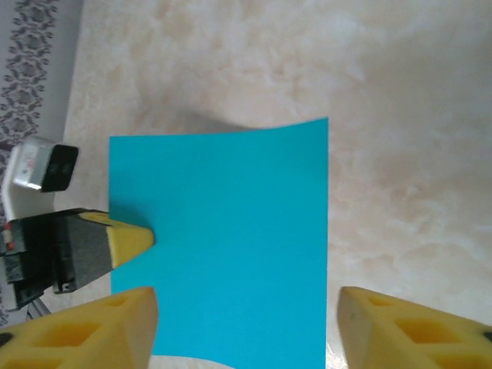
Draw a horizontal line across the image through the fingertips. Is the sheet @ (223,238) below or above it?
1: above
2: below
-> 1: above
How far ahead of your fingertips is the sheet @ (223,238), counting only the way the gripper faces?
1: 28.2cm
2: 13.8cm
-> 2: 13.8cm
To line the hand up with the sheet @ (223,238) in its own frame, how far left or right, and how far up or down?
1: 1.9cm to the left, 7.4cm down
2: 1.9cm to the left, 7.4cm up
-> 1: 1.9cm to the left, 7.4cm down
